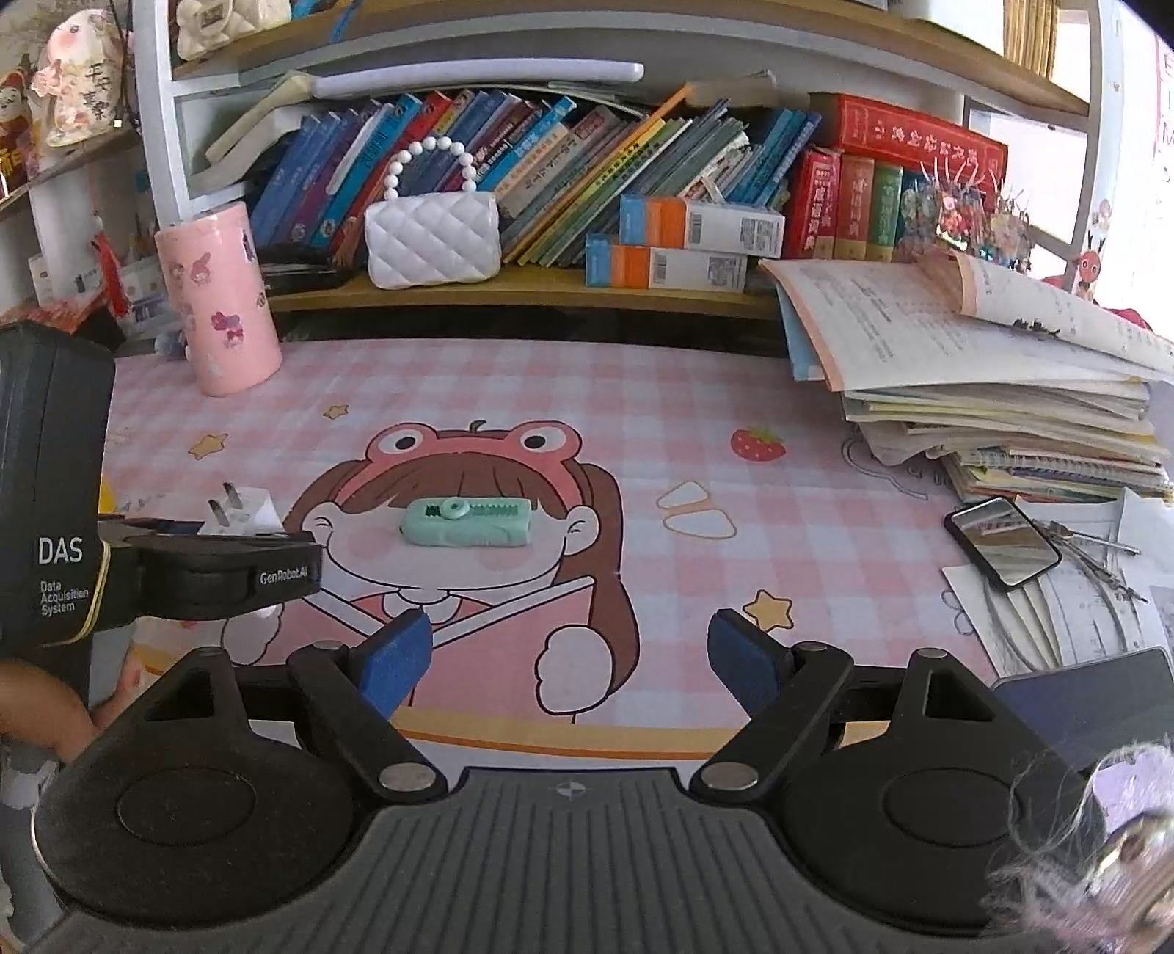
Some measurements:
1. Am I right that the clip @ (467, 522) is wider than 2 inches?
No
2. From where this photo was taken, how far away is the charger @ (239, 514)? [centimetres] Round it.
Approximately 22 centimetres
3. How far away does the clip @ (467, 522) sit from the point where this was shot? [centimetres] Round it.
Approximately 27 centimetres
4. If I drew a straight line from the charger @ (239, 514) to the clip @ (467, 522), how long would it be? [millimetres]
Approximately 114 millimetres
